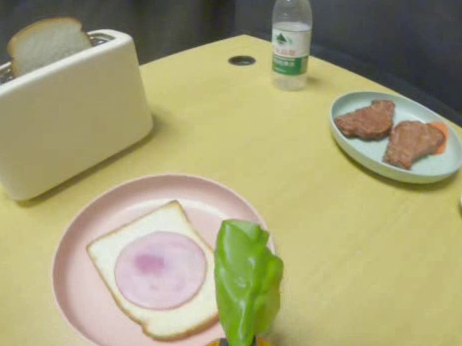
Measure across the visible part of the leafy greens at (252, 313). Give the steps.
Actual size ≈ 2.8 cm
Edges: (218, 313), (276, 313)
Size in the image = 276 - 218 = 58 px
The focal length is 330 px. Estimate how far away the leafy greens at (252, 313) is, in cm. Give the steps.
Depth = focal length · actual size / size in the image = 330 · 2.8 / 58 = 15.9 cm
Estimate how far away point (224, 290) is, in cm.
15.1
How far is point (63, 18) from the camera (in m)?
0.25
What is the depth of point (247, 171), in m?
0.41
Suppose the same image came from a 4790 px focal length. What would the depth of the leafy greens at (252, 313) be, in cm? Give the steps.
Depth = focal length · actual size / size in the image = 4790 · 2.8 / 58 = 231.2 cm
